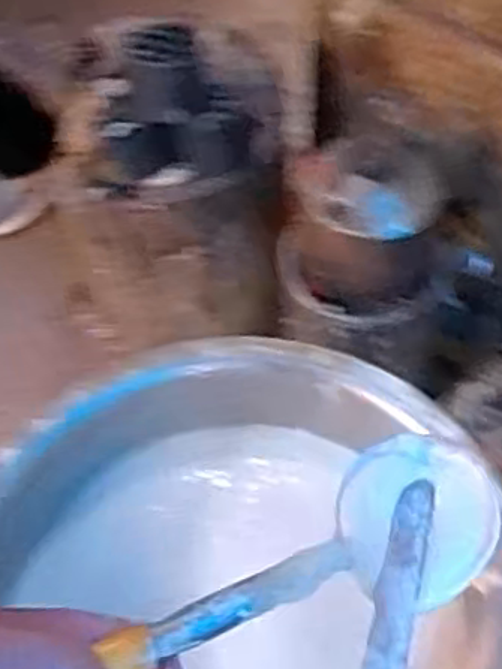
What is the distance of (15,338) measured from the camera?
1.690 m

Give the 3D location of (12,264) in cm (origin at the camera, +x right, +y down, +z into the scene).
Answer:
(-44.3, -13.4, 176.5)

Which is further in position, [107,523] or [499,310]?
[499,310]

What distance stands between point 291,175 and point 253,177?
0.106 meters

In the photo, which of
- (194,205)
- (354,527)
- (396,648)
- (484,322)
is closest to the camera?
(396,648)

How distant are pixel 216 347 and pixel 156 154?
43.4 centimetres

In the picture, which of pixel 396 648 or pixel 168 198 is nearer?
pixel 396 648

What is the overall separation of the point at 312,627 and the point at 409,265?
2.010ft

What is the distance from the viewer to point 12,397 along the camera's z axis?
159.7 centimetres

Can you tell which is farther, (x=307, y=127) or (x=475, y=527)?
(x=307, y=127)

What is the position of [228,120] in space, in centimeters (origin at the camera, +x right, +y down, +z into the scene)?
(-2.8, -28.8, 121.6)

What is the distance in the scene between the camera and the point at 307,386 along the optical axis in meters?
0.923

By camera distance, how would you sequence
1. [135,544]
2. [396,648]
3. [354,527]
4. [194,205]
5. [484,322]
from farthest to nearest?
[484,322], [194,205], [135,544], [354,527], [396,648]

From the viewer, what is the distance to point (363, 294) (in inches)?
50.87

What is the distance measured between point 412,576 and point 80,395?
0.468m

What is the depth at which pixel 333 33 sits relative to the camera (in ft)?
4.465

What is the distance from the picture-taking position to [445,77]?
127.4 centimetres

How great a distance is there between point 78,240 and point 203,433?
0.876 metres

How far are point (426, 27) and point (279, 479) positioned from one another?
27.00 inches

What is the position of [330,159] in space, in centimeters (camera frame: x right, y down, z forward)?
(10.7, -23.5, 119.2)

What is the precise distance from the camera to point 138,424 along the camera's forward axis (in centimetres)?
96.3

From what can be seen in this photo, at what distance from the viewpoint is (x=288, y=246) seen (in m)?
1.297

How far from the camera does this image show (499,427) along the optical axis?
143.7cm
